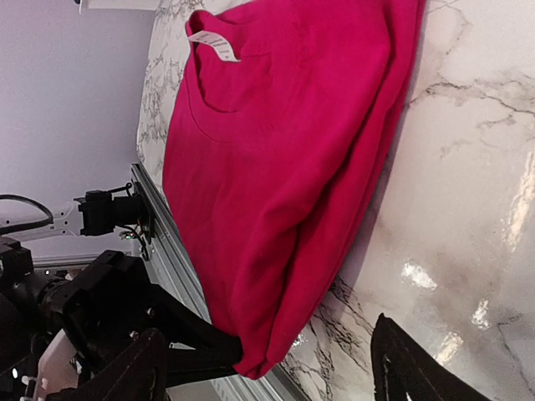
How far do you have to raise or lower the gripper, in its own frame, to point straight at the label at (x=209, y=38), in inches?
up: 4.4 in
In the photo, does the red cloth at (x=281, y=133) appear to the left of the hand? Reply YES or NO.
NO
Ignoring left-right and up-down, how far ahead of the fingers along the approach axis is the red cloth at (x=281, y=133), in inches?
about 3.6 in
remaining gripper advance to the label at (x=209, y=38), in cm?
about 14.9 cm
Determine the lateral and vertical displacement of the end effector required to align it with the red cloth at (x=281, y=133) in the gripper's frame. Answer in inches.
right: 0.4 in, up: 2.1 in
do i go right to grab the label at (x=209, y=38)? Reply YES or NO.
NO
